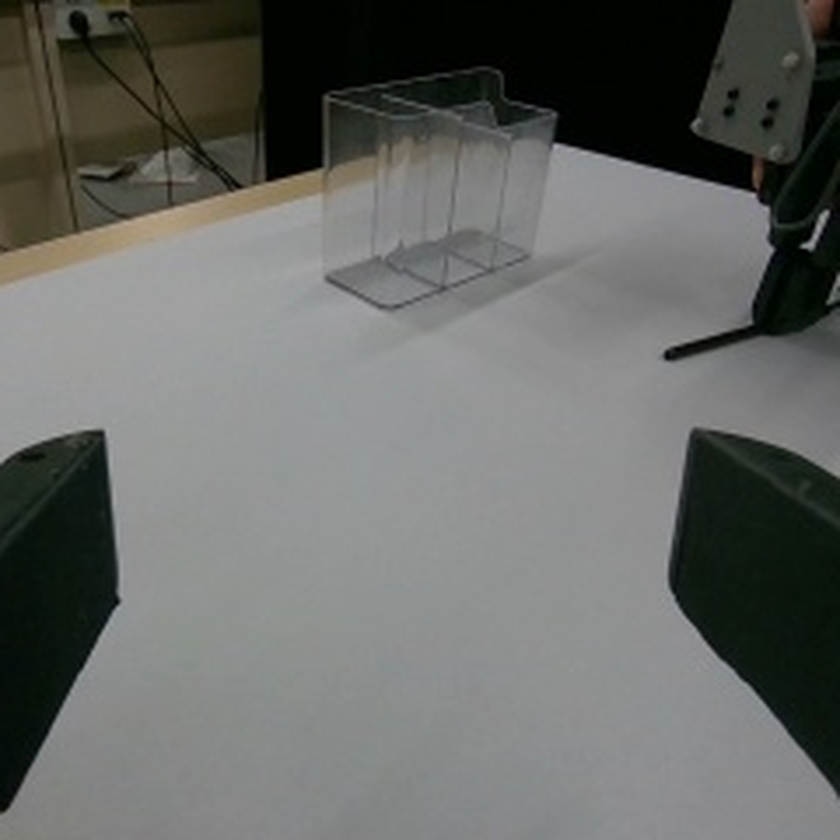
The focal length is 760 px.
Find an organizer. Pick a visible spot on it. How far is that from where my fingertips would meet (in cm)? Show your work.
Where the fingertips would meet: at (401, 469), depth ≈ 11.4 cm
Organizer: at (435, 148), depth ≈ 37.3 cm
Ahead = object depth − fingertip depth = 37.3 − 11.4 = 25.9 cm
Right of the fingertips ≈ 3.9 cm
Down from the fingertips ≈ -14.0 cm
Straight-line distance = √(ahead² + right² + down²) = √(25.9² + 3.9² + (-14.0)²) = 29.7 cm
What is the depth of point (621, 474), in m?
0.30
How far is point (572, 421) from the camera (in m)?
0.33
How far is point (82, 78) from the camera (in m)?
1.49
